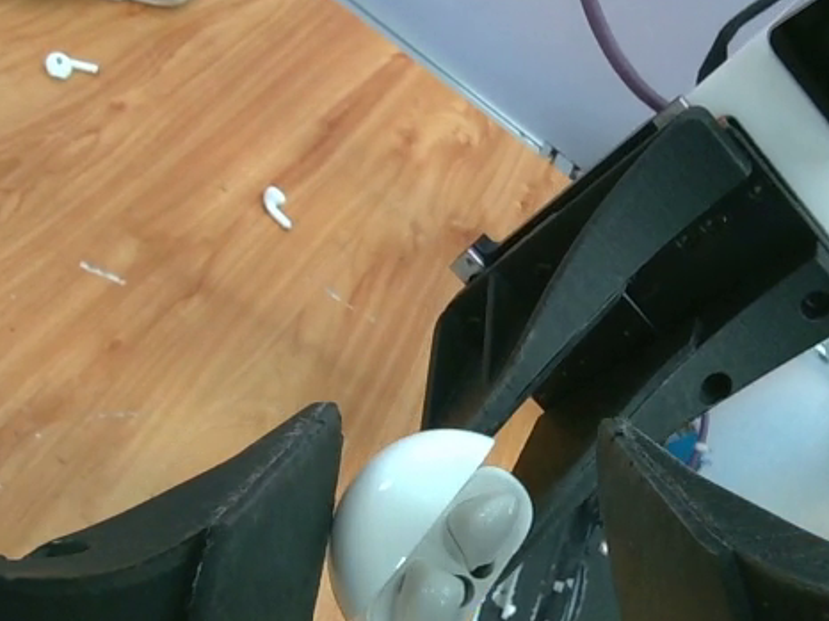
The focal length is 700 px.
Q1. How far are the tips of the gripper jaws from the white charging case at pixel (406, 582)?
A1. 3.5 cm.

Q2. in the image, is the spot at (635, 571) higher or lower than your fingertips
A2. Lower.

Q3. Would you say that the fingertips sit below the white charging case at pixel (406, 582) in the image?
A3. No.

